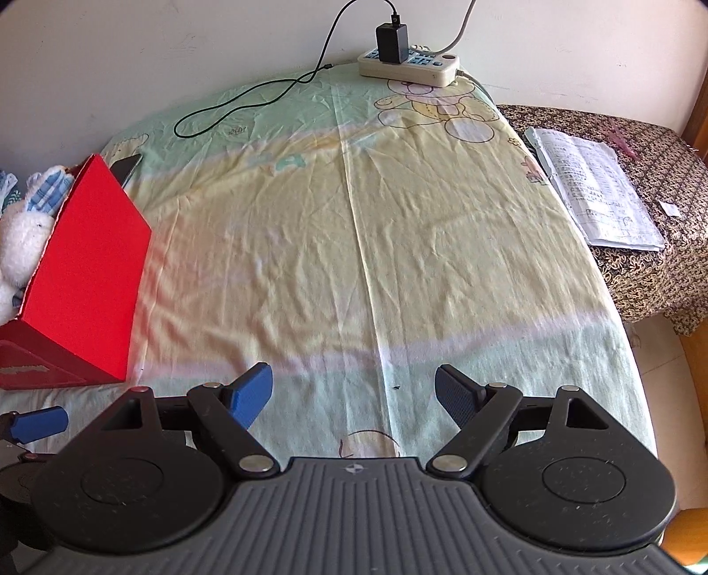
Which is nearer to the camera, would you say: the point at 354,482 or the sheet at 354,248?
The point at 354,482.
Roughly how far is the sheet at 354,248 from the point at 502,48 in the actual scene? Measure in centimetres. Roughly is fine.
59 centimetres.
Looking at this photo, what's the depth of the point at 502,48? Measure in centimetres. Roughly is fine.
50 centimetres.
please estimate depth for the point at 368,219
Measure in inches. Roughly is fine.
12 inches.
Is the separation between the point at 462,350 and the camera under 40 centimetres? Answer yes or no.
Yes.
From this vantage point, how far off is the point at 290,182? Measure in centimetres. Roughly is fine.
35 centimetres.
